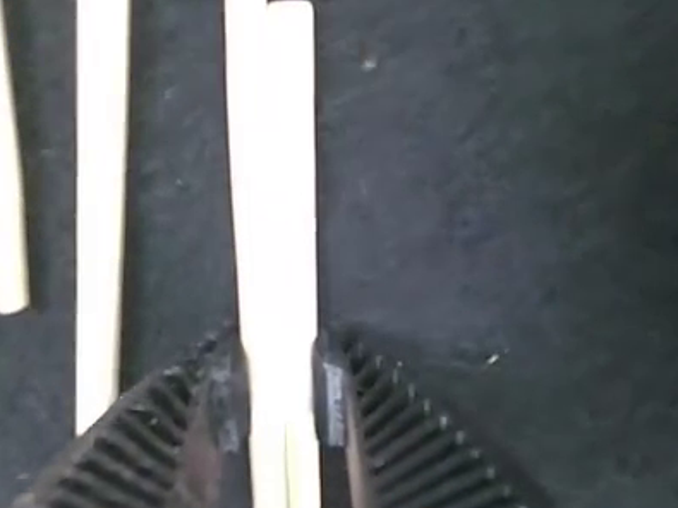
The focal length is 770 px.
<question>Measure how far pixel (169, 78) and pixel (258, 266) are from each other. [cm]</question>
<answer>3.0</answer>
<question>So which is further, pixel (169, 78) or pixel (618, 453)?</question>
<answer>pixel (618, 453)</answer>
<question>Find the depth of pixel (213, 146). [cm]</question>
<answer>10.9</answer>
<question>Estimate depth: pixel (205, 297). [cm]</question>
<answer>12.0</answer>
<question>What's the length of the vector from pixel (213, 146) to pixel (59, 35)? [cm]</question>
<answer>2.4</answer>
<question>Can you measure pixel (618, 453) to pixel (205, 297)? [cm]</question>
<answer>7.6</answer>
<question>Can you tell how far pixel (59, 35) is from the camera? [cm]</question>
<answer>10.2</answer>
